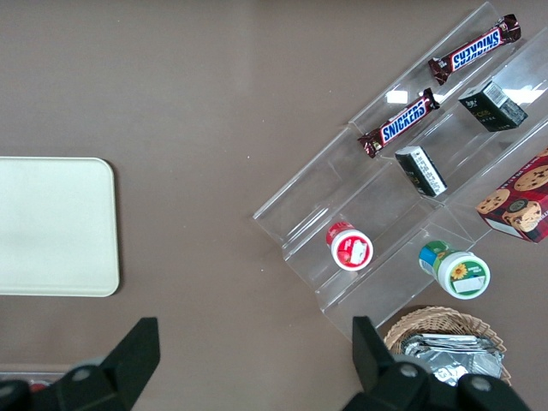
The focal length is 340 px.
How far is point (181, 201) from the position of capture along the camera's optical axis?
61.2cm

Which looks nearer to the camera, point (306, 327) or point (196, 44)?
point (196, 44)

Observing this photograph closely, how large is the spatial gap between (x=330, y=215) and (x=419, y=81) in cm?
26.4

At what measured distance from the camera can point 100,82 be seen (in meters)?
0.587

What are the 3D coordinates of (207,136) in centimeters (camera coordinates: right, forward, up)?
(-12.5, 59.4, 11.6)

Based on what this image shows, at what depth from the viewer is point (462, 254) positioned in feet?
1.242

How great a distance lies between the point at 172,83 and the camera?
1.914ft

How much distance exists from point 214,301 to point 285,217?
0.211 m

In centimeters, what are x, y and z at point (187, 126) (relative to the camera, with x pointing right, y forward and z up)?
(-16.1, 59.3, 13.4)

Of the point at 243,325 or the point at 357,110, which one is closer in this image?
the point at 357,110

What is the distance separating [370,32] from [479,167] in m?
0.289

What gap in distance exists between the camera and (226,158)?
1.966 feet

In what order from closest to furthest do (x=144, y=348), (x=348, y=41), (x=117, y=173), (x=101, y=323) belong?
(x=144, y=348) < (x=348, y=41) < (x=117, y=173) < (x=101, y=323)

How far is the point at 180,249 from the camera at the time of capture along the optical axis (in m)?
0.625

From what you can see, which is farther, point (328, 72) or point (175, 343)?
point (175, 343)

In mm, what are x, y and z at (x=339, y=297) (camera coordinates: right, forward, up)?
(93, 523, -146)

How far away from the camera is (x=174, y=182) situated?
60.8 cm

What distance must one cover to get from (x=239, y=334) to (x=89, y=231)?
1.100 feet

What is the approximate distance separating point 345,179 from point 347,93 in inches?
5.74

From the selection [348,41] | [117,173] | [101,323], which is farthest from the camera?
[101,323]

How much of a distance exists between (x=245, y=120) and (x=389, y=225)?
315mm

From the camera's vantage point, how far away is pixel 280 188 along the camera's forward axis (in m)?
0.603

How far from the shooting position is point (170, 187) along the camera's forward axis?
1.999ft
